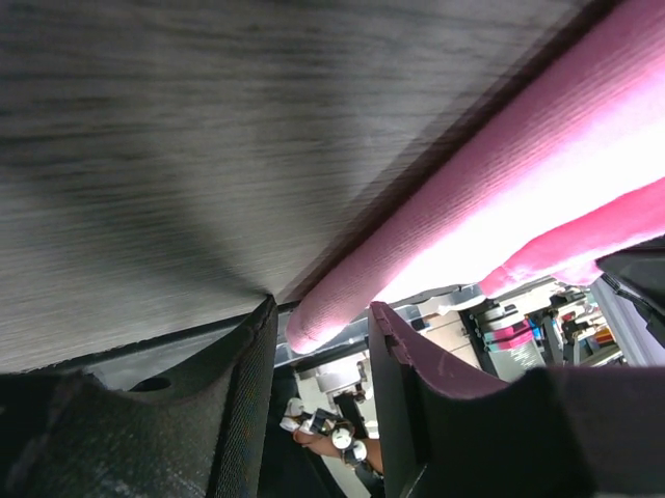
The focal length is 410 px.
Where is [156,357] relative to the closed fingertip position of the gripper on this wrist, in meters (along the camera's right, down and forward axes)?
(-0.069, 0.025, 0.016)

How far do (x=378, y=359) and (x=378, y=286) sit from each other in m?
0.020

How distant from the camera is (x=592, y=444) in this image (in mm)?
31

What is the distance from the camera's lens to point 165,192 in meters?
0.053

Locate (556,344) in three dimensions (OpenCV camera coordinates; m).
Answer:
(0.763, 0.321, 1.386)

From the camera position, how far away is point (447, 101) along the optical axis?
5.5 cm

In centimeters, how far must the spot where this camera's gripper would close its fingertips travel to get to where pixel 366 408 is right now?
80.6

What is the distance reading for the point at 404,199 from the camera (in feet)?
0.301

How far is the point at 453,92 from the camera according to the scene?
0.053 m

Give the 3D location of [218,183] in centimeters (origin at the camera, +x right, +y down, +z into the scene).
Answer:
(-1.6, -0.9, 5.6)

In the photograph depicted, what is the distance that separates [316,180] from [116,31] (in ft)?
0.126

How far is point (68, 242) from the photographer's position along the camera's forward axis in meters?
0.057

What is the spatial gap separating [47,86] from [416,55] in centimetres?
3.4

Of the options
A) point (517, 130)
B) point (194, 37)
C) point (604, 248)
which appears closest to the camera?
point (194, 37)

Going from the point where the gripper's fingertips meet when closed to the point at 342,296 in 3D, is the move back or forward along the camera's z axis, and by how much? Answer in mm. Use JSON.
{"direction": "back", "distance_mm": 24}

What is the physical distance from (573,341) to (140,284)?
156.7 centimetres

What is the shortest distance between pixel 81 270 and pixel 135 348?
0.318 feet

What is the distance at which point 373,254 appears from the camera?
0.345 feet

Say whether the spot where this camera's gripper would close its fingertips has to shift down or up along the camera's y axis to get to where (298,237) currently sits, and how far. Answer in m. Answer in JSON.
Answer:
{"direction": "up", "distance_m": 0.021}

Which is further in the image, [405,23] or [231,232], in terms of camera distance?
[231,232]

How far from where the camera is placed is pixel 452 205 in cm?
7.9

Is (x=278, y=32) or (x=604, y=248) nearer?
(x=278, y=32)

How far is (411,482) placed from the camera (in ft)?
0.249

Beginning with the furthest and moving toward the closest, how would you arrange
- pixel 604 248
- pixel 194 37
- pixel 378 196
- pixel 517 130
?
pixel 604 248 > pixel 378 196 > pixel 517 130 > pixel 194 37

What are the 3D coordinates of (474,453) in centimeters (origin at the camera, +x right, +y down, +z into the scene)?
(1.8, 2.6, 5.1)

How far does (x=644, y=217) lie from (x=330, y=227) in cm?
12.8
